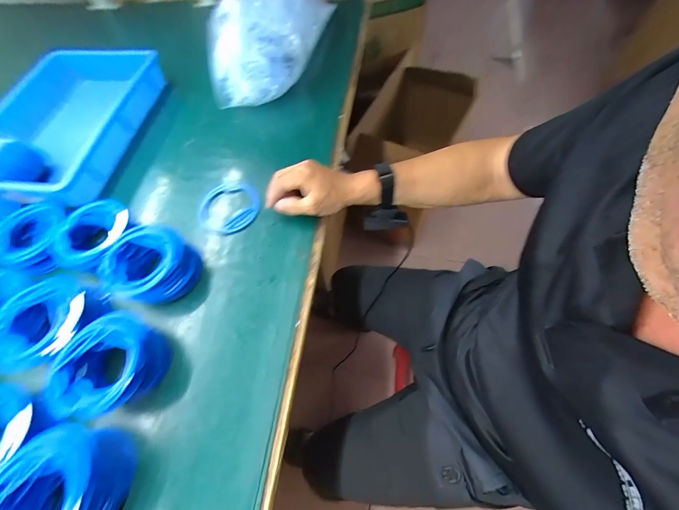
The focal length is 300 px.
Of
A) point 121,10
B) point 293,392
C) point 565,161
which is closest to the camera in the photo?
point 565,161

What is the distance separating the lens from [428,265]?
1348 millimetres

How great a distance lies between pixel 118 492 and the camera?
0.999ft

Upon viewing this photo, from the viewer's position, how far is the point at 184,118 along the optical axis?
1.837ft

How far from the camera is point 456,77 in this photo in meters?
1.23

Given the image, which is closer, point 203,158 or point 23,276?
point 23,276

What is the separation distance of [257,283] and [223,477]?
0.22 m

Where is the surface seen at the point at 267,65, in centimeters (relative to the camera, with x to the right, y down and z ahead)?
(-13.1, -34.4, 53.9)

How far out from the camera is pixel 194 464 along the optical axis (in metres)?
0.33

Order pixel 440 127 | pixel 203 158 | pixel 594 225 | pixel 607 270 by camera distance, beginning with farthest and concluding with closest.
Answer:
1. pixel 440 127
2. pixel 203 158
3. pixel 594 225
4. pixel 607 270

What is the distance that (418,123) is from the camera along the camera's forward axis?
137.1 cm

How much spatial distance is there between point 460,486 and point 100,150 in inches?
31.42

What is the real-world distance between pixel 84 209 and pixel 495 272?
2.298 ft

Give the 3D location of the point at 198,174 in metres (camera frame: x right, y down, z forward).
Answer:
(-0.252, -0.144, 0.528)

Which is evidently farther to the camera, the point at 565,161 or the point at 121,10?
the point at 121,10

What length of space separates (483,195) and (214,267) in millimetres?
409

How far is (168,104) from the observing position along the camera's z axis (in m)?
0.59

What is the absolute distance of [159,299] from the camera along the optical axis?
15.93 inches

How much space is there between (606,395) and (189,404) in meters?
0.40

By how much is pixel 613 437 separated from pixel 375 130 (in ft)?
3.99

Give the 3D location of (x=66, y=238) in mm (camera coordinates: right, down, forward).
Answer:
(-394, -24, 426)

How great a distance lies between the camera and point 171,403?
14.43 inches

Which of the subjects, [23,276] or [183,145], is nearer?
[23,276]
